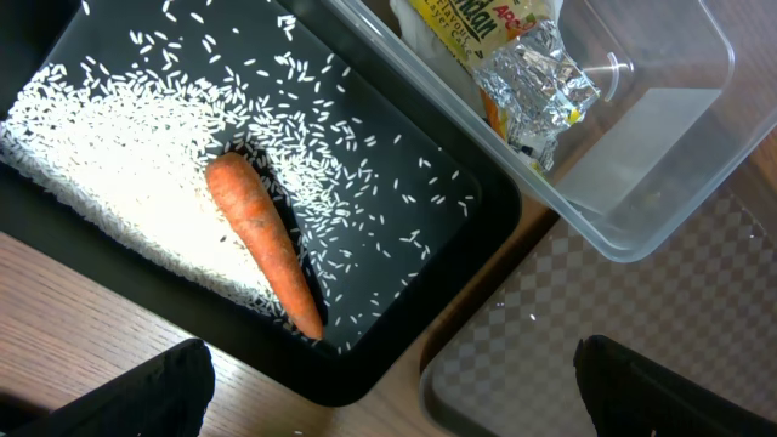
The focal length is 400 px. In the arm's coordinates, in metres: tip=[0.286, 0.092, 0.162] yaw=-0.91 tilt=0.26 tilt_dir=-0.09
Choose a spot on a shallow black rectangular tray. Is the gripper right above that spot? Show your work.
Shallow black rectangular tray: at (474, 231)
Spot straight below the gripper: (343, 202)
Gap right in the picture ≈ 0.089 m
Gap up in the picture ≈ -0.022 m
Picture right, in the arm's axes = (cos(yaw), sin(yaw)) = (cos(-0.91), sin(-0.91)) = (0.614, -0.790)
Picture up, in the arm's axes = (-sin(yaw), cos(yaw)) = (0.790, 0.614)
Move = gap right * picture right + gap up * picture up = 0.089 * (0.614, -0.790) + (-0.022) * (0.790, 0.614) = (0.037, -0.084) m
Target = tip + move = (0.286, 0.092) + (0.037, -0.084) = (0.323, 0.008) m
Length of the move = sqrt(0.037^2 + (-0.084)^2) = 0.092 m
Lined up (within 0.02 m)? 0.092 >= 0.02, so no
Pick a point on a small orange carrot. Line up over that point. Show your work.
Small orange carrot: at (261, 256)
Spot straight below the gripper: (343, 202)
Gap right in the picture ≈ -0.051 m
Gap up in the picture ≈ -0.028 m
Picture right, in the arm's axes = (cos(yaw), sin(yaw)) = (cos(-0.91), sin(-0.91)) = (0.614, -0.790)
Picture up, in the arm's axes = (-sin(yaw), cos(yaw)) = (0.790, 0.614)
Move = gap right * picture right + gap up * picture up = -0.051 * (0.614, -0.790) + (-0.028) * (0.790, 0.614) = (-0.053, 0.023) m
Target = tip + move = (0.286, 0.092) + (-0.053, 0.023) = (0.233, 0.115) m
Length of the move = sqrt((-0.053)^2 + 0.023^2) = 0.058 m
Lined up before moving (within 0.02 m)? 0.058 >= 0.02, so no
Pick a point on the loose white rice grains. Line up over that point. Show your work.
Loose white rice grains: at (111, 171)
Spot straight below the gripper: (343, 202)
Gap right in the picture ≈ -0.136 m
Gap up in the picture ≈ 0.022 m
Picture right, in the arm's axes = (cos(yaw), sin(yaw)) = (cos(-0.91), sin(-0.91)) = (0.614, -0.790)
Picture up, in the arm's axes = (-sin(yaw), cos(yaw)) = (0.790, 0.614)
Move = gap right * picture right + gap up * picture up = -0.136 * (0.614, -0.790) + 0.022 * (0.790, 0.614) = (-0.066, 0.121) m
Target = tip + move = (0.286, 0.092) + (-0.066, 0.121) = (0.220, 0.213) m
Length of the move = sqrt((-0.066)^2 + 0.121^2) = 0.138 m
Lined up before moving (within 0.02 m)? 0.138 >= 0.02, so no
